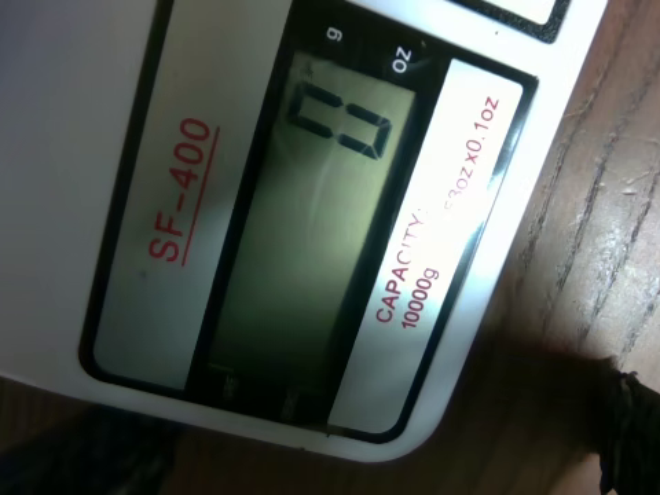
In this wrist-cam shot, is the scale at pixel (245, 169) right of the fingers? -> no
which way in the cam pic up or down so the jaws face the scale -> up
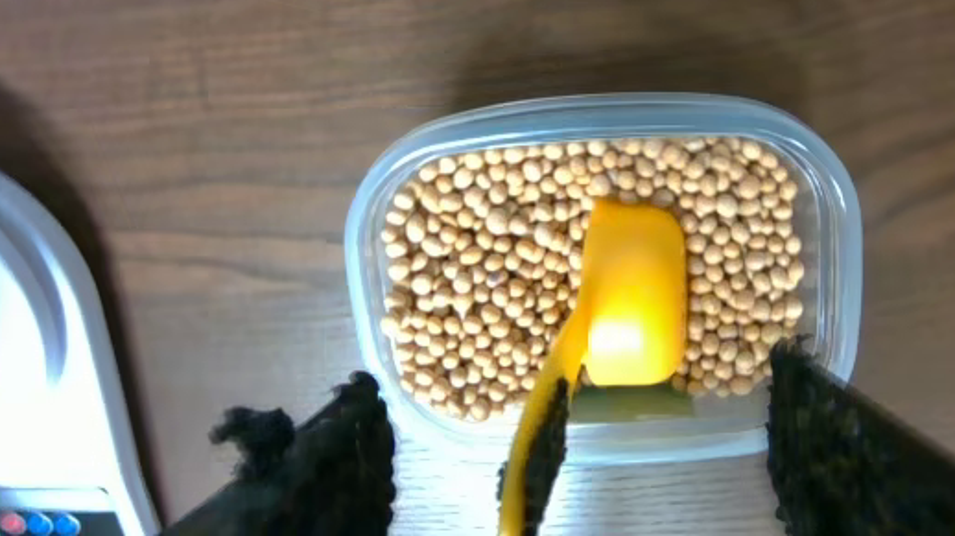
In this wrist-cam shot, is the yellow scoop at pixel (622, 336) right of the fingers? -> yes
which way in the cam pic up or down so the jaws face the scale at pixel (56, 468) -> down
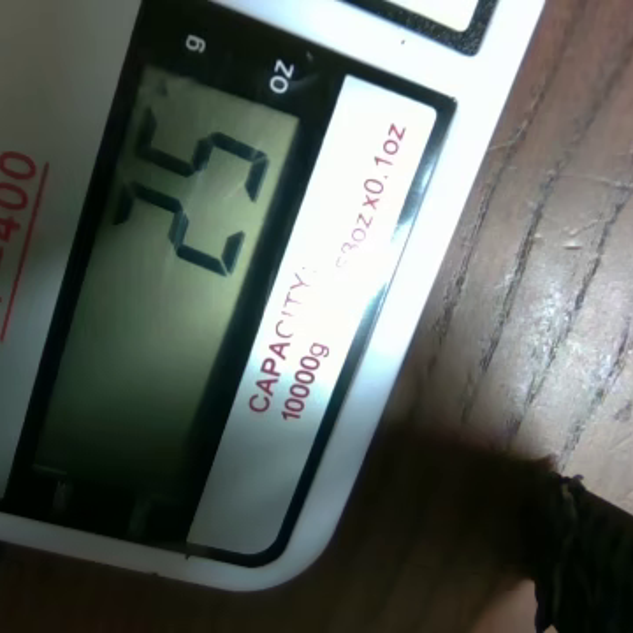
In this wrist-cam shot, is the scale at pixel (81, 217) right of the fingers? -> no
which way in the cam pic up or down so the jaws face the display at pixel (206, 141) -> up
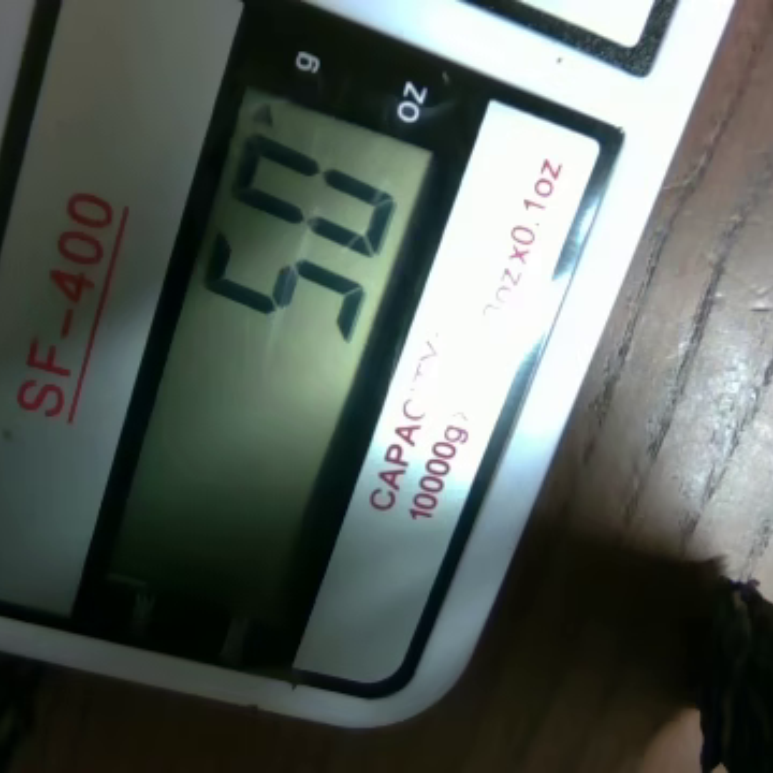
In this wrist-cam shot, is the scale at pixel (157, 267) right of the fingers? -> no
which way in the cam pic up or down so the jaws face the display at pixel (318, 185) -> up
